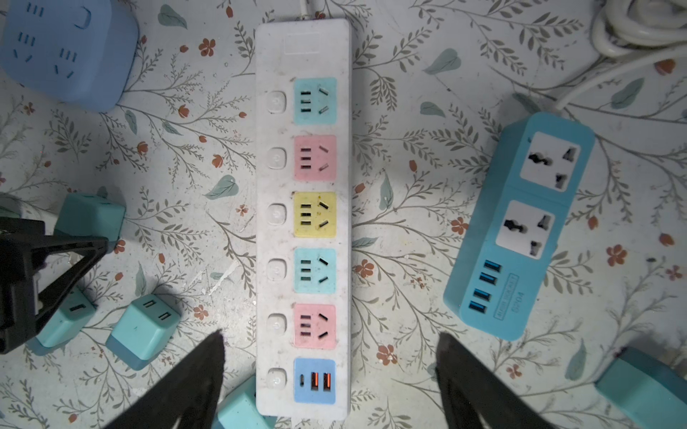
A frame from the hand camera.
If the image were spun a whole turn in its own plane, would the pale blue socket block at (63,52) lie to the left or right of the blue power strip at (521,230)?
left
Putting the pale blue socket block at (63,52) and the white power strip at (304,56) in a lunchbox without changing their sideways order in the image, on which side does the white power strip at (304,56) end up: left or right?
right
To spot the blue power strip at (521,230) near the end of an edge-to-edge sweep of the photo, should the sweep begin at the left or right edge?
left
